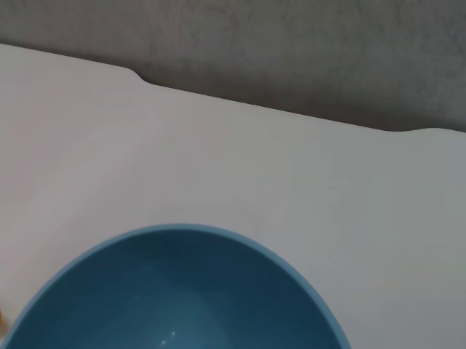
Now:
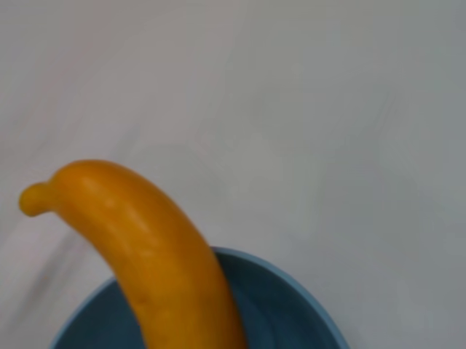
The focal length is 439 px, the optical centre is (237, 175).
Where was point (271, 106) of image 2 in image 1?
[155, 210]
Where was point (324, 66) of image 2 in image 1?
[201, 188]
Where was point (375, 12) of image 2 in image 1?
[244, 157]
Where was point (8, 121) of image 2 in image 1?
out of view
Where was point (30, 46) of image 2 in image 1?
out of view
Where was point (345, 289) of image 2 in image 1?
out of view
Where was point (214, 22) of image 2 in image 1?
[123, 137]
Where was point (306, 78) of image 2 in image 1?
[186, 194]
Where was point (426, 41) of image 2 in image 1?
[274, 184]
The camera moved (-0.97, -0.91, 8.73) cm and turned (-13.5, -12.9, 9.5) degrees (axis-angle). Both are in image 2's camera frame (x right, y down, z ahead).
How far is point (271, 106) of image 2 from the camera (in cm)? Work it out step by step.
In image 1: (155, 210)
Lens distortion: small
With the camera's turn undone = (155, 210) rotated by (13.5, 12.9, -9.5) degrees = (253, 111)
Disparity in x = 253 − 271 = -18 px
Pixels from centre = 253 − 237 = 16 px
Depth = (focal length × move right − pixels from centre × move ahead) ÷ disparity = (439 × (-0.97) − 16 × 8.73) ÷ (-18) = (-425.83 − 139.68) ÷ (-18) = -565.51 ÷ (-18) = 31.4 cm
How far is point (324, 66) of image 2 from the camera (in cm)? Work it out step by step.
In image 1: (201, 188)
Lens distortion: small
With the camera's turn undone = (201, 188) rotated by (13.5, 12.9, -9.5) degrees = (295, 81)
Disparity in x = 295 − 324 = -29 px
Pixels from centre = 295 − 237 = 58 px
Depth = (focal length × move right − pixels from centre × move ahead) ÷ disparity = (439 × (-0.97) − 58 × 8.73) ÷ (-29) = (-425.83 − 506.34) ÷ (-29) = -932.17 ÷ (-29) = 32.1 cm
